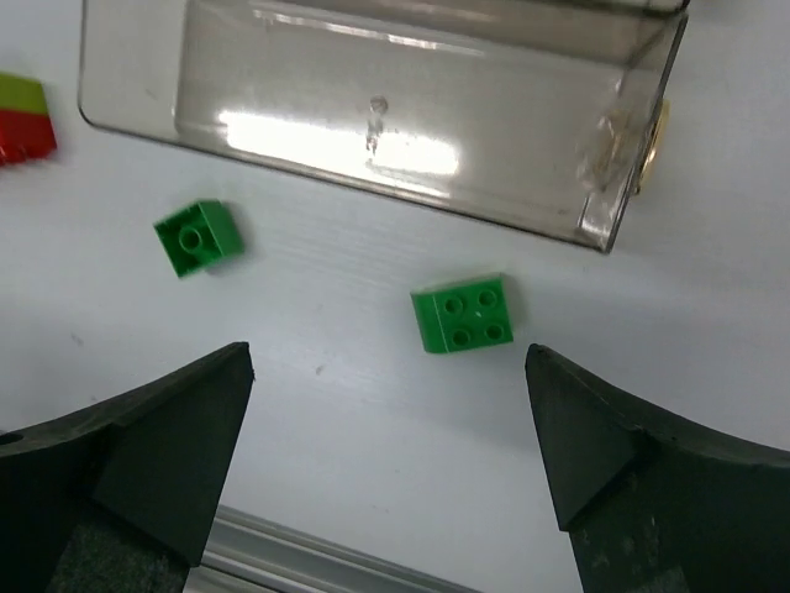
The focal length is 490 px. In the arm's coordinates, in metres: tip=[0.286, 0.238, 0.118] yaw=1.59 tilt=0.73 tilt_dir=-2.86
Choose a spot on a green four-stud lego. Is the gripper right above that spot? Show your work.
Green four-stud lego: pixel (463, 314)
Going straight down, the gripper lands at: (436, 303)
Gap right in the picture ~ 0.013 m
Gap up in the picture ~ -0.005 m
Picture right, in the arm's axes = (cos(yaw), sin(yaw)) = (cos(1.59), sin(1.59)) = (-0.019, 1.000)
Picture up, in the arm's axes = (-sin(yaw), cos(yaw)) = (-1.000, -0.019)
Move = gap right * picture right + gap up * picture up = 0.013 * (-0.019, 1.000) + (-0.005) * (-1.000, -0.019) = (0.005, 0.013) m
New position = tip + move = (0.286, 0.238) + (0.005, 0.013) = (0.291, 0.251) m
Length of the move = sqrt(0.005**2 + 0.013**2) = 0.014 m
Lined up (within 0.02 m)? 0.014 < 0.02, so yes
